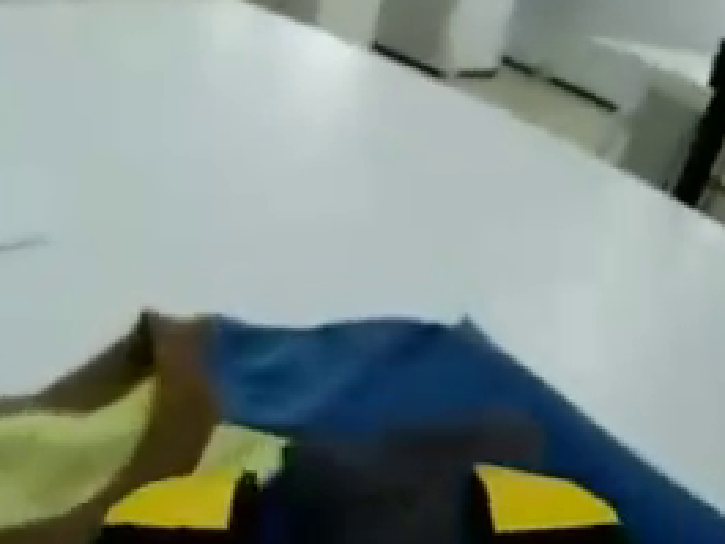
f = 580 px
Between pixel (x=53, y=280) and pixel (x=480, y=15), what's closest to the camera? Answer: Pixel (x=53, y=280) is in front.
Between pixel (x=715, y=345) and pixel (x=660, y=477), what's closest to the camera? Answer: Pixel (x=660, y=477) is in front.
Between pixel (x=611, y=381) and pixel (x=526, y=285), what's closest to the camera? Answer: Pixel (x=611, y=381) is in front.
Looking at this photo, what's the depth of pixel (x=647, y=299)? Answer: Maybe 287 millimetres.
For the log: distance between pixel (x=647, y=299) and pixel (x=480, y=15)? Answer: Best guess: 4052 millimetres.
